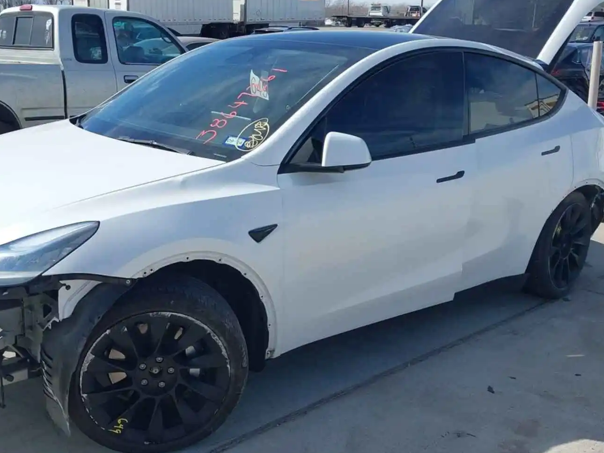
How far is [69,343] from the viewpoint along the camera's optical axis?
3.01 metres

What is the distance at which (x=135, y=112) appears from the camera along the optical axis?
4279 mm

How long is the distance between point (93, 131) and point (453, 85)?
2076mm

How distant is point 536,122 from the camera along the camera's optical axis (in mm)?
5091

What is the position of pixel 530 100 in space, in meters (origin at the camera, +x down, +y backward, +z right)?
(-0.82, -5.12, 1.50)

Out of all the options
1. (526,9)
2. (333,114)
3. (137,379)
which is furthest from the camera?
(526,9)

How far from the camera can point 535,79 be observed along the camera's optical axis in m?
5.20

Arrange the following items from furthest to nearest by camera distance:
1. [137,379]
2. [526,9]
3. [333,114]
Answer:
[526,9], [333,114], [137,379]

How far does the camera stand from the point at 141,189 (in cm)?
324

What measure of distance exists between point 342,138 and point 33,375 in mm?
1728

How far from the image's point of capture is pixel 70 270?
2.88 m

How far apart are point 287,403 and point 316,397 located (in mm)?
171

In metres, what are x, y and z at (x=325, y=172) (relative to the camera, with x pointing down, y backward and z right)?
(-0.25, -3.64, 0.11)

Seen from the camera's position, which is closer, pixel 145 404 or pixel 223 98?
pixel 145 404

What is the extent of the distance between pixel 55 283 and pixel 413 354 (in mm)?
2415

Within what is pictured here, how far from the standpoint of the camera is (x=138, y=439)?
10.8 ft

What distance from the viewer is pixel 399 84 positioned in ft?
13.8

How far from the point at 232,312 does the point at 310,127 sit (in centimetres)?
98

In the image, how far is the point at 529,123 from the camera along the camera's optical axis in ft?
16.5

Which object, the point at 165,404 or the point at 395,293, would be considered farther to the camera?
the point at 395,293

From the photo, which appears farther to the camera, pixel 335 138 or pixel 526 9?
pixel 526 9

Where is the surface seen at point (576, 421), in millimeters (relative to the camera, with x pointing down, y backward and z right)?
(995, -3897, 1395)

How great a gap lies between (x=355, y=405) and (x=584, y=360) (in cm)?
157
